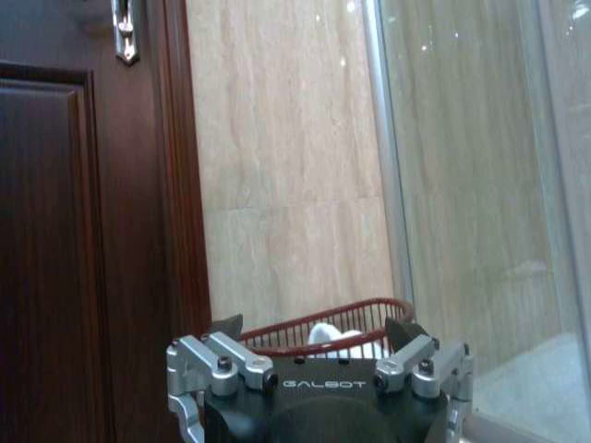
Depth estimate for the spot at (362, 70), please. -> 84.0cm
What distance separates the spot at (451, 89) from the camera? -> 67.6cm
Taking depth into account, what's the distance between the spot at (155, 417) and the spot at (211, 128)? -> 47.8cm
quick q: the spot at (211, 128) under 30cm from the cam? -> No
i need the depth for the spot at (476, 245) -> 63.9cm
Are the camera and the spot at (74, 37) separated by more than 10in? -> Yes
